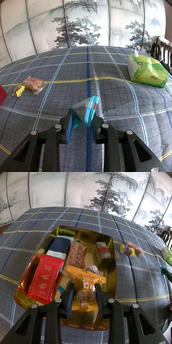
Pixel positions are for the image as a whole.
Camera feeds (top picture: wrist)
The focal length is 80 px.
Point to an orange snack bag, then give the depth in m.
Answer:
(33, 83), 0.193 m

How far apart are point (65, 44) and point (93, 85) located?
86.0 cm

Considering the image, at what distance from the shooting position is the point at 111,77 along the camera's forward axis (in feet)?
0.724

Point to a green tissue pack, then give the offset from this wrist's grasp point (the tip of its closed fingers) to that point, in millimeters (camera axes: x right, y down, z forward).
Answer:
(147, 71), offset (171, -83, 46)

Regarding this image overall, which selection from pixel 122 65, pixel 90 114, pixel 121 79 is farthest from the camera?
pixel 122 65

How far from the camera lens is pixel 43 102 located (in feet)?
0.548

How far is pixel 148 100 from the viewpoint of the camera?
147mm

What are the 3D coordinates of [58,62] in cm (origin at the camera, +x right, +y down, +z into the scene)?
(-11.3, -9.6, 31.4)

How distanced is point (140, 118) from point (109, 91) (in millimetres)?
93

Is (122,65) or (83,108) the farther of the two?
(122,65)

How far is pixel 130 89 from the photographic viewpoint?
0.563 ft

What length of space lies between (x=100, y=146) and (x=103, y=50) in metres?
0.428

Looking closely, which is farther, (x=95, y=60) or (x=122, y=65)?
(x=95, y=60)

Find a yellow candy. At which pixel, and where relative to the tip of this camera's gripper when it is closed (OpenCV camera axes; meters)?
(19, 90), offset (-0.182, -0.031, 0.046)

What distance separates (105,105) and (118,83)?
0.226ft

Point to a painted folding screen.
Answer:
(82, 24)

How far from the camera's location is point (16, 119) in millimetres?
127

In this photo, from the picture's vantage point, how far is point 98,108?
0.497ft

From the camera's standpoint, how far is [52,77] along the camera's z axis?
0.784ft

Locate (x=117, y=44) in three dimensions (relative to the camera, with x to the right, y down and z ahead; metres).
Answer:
(0.412, -0.540, 0.915)

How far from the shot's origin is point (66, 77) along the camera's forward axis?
232 millimetres
